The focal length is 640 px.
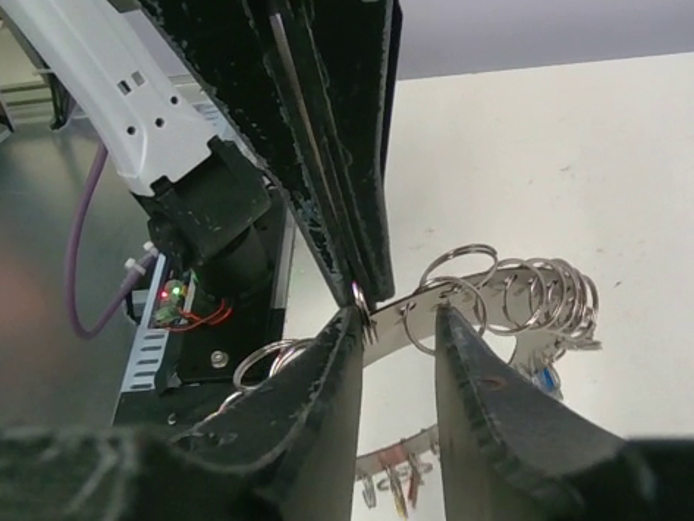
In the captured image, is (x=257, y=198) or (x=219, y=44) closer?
(x=219, y=44)

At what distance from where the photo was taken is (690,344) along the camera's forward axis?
17.51 inches

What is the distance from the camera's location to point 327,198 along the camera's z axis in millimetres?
145

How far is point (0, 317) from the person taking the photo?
1.953 feet

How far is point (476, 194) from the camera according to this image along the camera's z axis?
0.573 meters

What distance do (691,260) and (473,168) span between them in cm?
21.0

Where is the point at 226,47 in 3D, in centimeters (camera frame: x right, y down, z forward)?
(-2.1, -3.8, 11.4)

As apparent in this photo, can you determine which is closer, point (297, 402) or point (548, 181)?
point (297, 402)

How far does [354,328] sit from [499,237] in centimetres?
43.2

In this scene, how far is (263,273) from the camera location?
1.759 ft

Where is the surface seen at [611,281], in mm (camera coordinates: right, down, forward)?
(211, 16, 489)

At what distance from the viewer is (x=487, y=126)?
0.622m

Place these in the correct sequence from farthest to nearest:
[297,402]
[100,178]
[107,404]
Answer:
[100,178] > [107,404] > [297,402]

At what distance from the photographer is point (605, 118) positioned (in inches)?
23.54

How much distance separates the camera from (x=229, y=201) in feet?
1.527

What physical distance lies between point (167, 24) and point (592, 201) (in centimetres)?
49.7

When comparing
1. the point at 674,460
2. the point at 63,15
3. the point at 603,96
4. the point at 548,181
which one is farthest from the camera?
the point at 603,96

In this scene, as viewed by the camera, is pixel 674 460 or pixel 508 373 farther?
pixel 508 373

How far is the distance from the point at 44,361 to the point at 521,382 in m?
0.541

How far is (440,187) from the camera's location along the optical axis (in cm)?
58.6

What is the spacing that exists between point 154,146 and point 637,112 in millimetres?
448

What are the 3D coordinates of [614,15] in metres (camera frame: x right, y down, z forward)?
(0.294, -0.270, 0.664)

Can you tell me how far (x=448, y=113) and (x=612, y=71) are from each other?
18.0 centimetres
